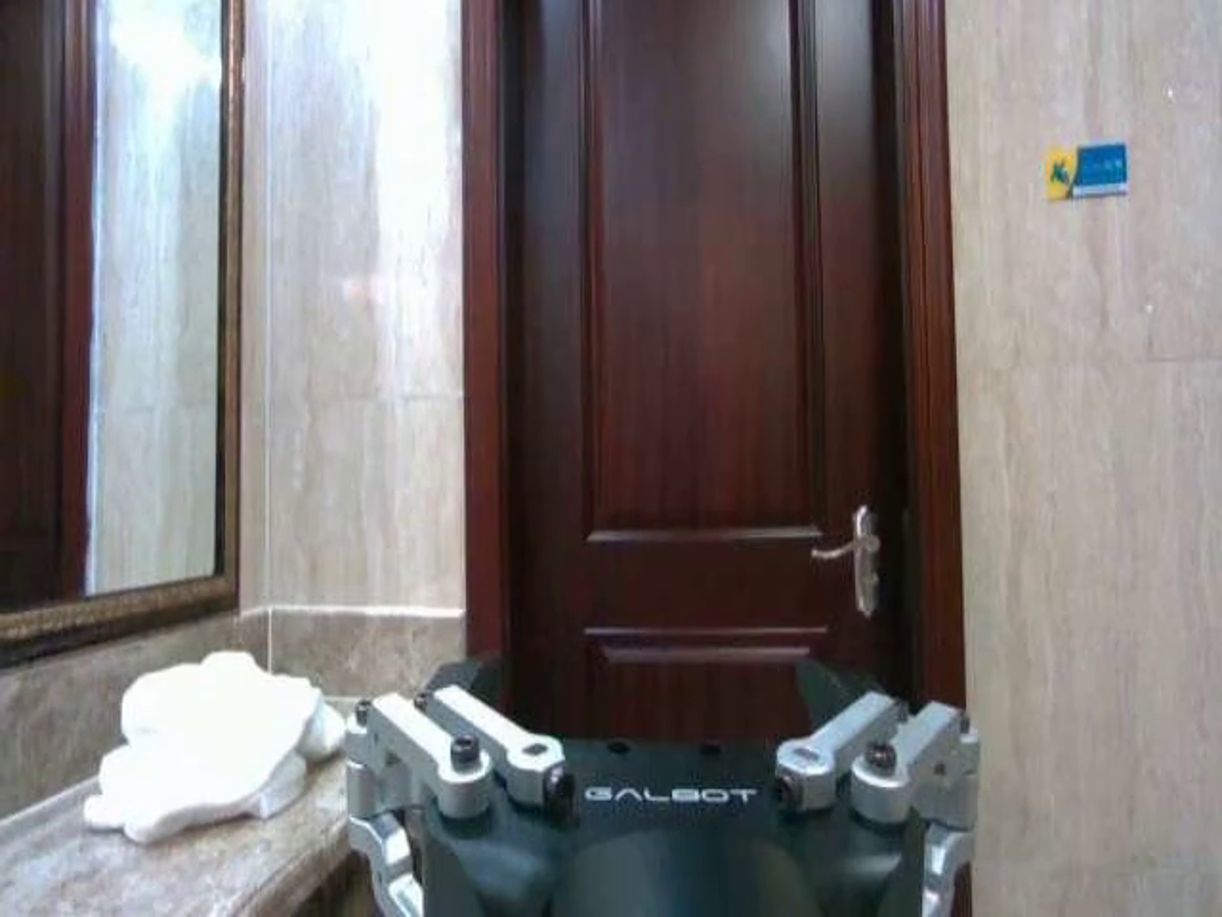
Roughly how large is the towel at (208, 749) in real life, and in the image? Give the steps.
Physical size ≈ 18.7 cm
Opposite edges: (189, 664), (225, 820)
Size in pixels = √((225 - 189)² + (820 - 664)²) = 160 px
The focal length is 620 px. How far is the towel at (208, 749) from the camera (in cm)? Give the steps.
Distance from the camera = focal length · physical size / size in pixels = 620 · 18.7 / 160 = 72.5 cm
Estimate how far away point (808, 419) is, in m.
1.147
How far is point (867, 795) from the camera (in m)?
0.117
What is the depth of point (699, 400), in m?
1.173
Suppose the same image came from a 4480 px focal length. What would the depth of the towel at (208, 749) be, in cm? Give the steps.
Distance from the camera = focal length · physical size / size in pixels = 4480 · 18.7 / 160 = 523.6 cm
